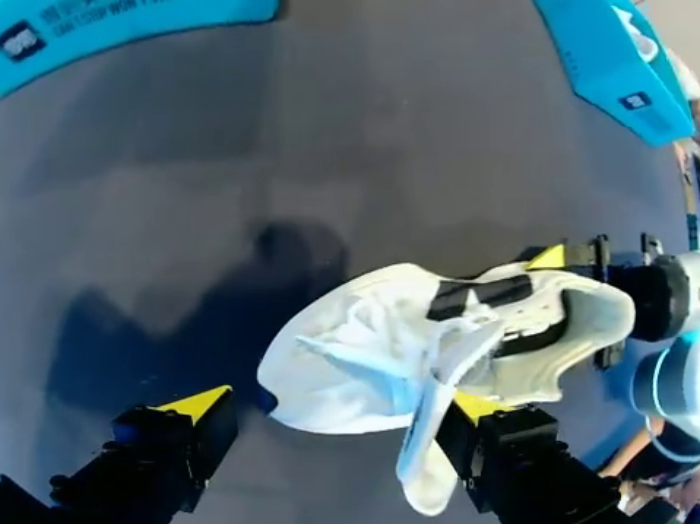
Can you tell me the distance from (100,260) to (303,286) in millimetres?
172

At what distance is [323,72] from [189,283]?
20.6 centimetres

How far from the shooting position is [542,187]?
0.286 metres

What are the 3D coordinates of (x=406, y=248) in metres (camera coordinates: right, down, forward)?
(0.046, -0.011, 0.248)

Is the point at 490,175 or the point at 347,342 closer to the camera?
the point at 347,342

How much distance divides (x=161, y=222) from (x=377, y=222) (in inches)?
6.66

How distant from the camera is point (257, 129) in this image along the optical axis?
0.219m

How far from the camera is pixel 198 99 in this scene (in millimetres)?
206

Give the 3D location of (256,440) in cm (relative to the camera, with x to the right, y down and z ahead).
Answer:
(-7.7, 14.9, 21.9)

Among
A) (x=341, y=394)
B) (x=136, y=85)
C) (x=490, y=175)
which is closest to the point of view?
(x=341, y=394)

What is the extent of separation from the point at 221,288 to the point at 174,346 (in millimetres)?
62

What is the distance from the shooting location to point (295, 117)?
0.226 meters

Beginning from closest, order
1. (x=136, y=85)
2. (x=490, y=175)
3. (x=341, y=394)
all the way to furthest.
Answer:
1. (x=341, y=394)
2. (x=136, y=85)
3. (x=490, y=175)

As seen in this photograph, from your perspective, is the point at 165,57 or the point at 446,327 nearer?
the point at 446,327

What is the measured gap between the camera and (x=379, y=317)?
17.8 centimetres

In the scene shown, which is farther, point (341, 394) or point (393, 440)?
point (393, 440)

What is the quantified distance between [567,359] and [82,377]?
0.412 m

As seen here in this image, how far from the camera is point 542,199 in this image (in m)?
0.286

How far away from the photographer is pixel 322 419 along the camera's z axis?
16.8 cm

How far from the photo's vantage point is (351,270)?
0.237 meters

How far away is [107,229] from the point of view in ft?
0.626

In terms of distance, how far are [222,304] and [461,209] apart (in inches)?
8.38

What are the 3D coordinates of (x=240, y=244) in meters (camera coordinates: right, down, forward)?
(-0.080, -0.013, 0.218)
